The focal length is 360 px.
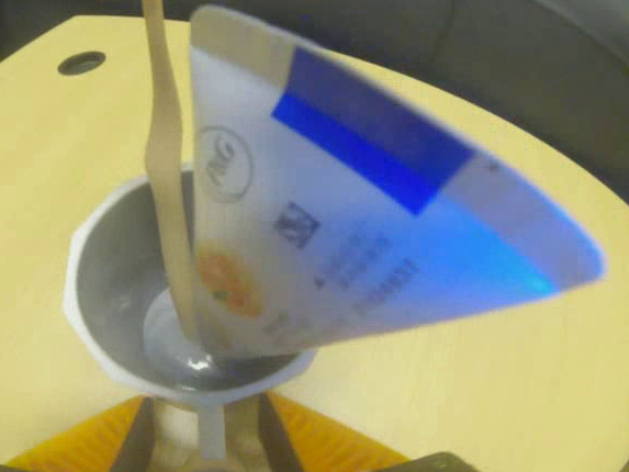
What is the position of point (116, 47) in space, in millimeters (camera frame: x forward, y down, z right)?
(307, -254, -208)

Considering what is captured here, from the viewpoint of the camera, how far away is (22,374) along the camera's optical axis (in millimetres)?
131

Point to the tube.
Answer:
[351,208]

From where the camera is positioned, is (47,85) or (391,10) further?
(391,10)

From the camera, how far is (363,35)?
1.348 feet

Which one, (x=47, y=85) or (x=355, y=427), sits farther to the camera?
(x=47, y=85)

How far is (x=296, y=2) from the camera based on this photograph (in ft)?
1.277

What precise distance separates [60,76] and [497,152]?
48.0 centimetres

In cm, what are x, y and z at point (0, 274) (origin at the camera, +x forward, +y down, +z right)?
(15.4, 2.9, -19.2)

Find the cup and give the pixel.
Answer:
(104, 269)

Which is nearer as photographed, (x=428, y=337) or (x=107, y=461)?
(x=107, y=461)

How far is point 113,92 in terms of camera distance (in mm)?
261

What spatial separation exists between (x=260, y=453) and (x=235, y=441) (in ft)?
0.051

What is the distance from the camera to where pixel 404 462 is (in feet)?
0.257

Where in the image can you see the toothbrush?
(163, 142)

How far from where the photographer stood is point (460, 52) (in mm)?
382

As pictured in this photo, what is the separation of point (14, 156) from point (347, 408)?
1.043 ft

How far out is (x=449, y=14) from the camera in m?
0.342

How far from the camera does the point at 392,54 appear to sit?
42.2 cm
